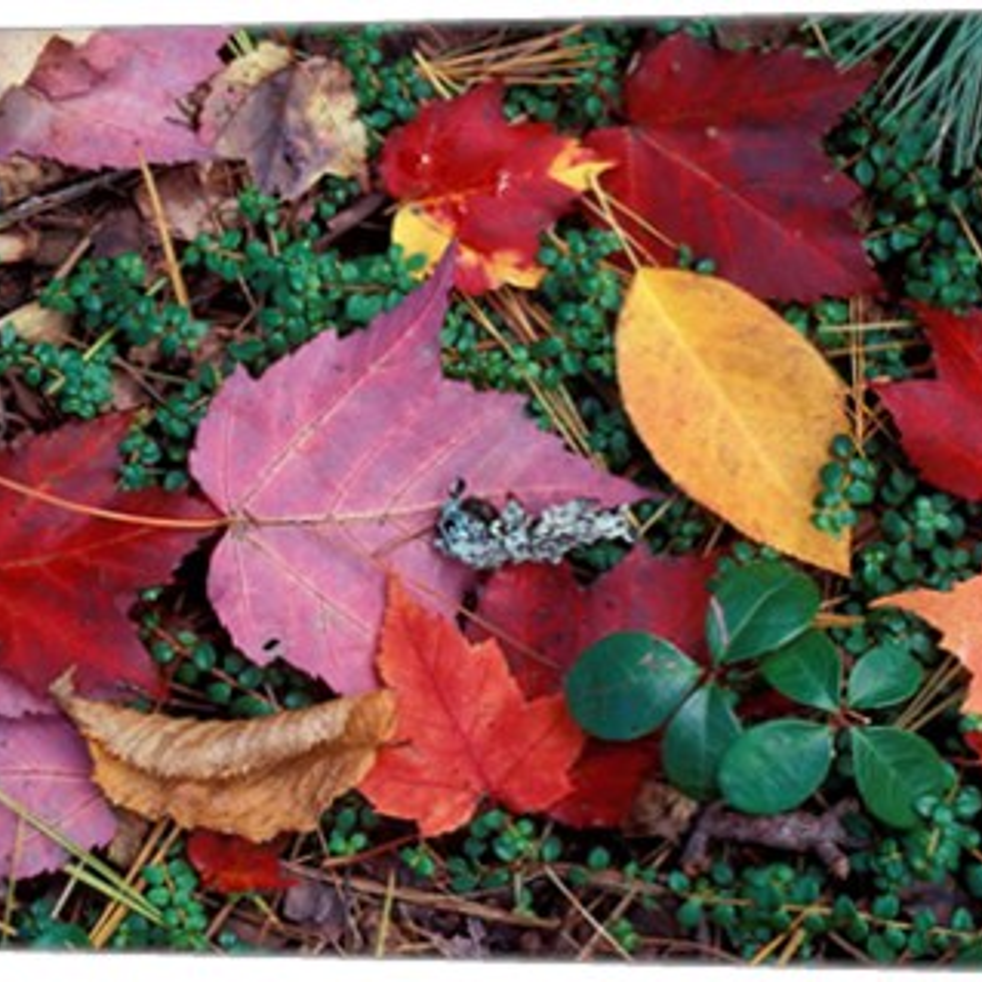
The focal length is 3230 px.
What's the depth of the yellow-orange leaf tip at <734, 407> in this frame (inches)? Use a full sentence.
From the lens, the yellow-orange leaf tip at <734, 407> is about 28.1 in away.
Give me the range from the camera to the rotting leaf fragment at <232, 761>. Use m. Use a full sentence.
Seen from the camera, the rotting leaf fragment at <232, 761> lies at a depth of 0.723 m.
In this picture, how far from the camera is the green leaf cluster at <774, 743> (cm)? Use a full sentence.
From the viewpoint of this photo, the green leaf cluster at <774, 743> is 70.4 cm away.
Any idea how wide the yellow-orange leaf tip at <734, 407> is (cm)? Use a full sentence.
The breadth of the yellow-orange leaf tip at <734, 407> is about 4.2 cm.
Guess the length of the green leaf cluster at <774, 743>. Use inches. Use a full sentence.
Judging from the image, the green leaf cluster at <774, 743> is about 3.3 in long.
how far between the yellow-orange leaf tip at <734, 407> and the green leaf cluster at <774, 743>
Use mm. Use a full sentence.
The green leaf cluster at <774, 743> lies at a distance from the yellow-orange leaf tip at <734, 407> of about 75 mm.
